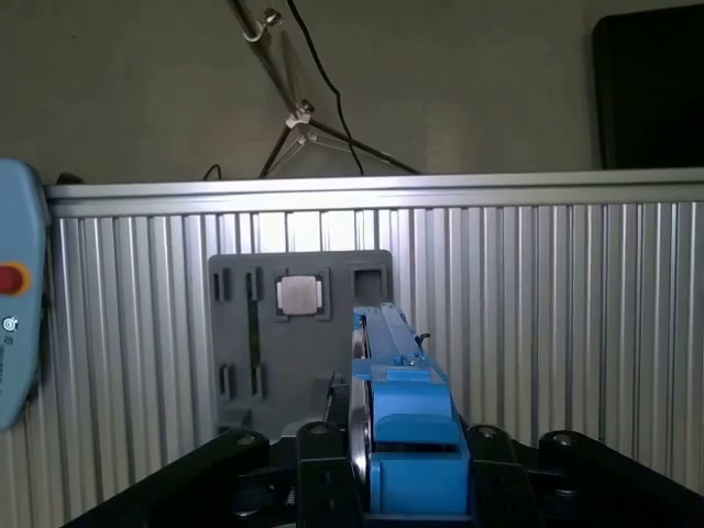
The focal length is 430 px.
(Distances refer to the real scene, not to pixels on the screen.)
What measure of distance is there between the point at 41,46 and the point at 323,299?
4.565 ft

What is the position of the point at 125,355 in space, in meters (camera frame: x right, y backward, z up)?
(-0.267, -0.501, -0.105)

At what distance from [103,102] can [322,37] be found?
0.681 m

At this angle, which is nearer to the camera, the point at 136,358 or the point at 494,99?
the point at 136,358

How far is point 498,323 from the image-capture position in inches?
19.53

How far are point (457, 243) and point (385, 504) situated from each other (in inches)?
16.66

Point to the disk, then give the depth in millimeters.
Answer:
(359, 430), 105 millimeters

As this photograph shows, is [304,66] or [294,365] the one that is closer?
[294,365]

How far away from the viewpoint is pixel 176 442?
0.505 m

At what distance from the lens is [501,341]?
1.631 feet

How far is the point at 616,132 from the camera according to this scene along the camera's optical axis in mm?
1164

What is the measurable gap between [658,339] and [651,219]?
14.0 cm

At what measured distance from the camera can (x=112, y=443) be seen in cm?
50.5

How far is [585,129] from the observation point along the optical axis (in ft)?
4.115

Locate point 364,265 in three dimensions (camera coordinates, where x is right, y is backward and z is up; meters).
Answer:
(0.011, -0.463, 0.001)

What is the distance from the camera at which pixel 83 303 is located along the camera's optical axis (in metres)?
0.496

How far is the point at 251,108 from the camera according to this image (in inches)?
49.82

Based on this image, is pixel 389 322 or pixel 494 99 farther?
pixel 494 99
